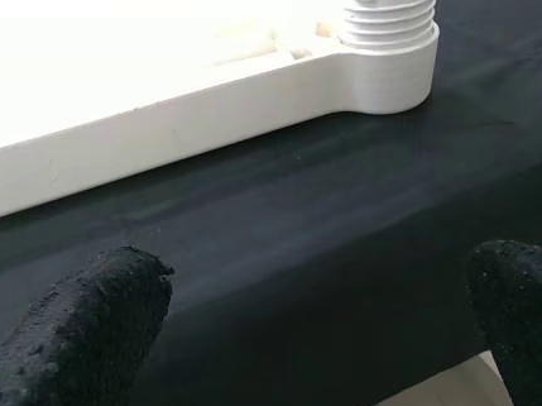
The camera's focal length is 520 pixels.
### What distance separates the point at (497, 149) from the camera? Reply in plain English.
The point at (497, 149) sits 21.9 centimeters from the camera.

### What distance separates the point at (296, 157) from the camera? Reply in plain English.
The point at (296, 157) sits 22.9 centimeters from the camera.

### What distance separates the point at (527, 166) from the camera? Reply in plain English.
The point at (527, 166) sits 20.9 centimeters from the camera.

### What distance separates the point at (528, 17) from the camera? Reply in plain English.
The point at (528, 17) sits 31.8 centimeters from the camera.

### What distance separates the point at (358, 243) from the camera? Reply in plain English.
The point at (358, 243) sits 19.2 centimeters from the camera.

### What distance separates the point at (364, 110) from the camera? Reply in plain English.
The point at (364, 110) sits 24.7 centimeters from the camera.

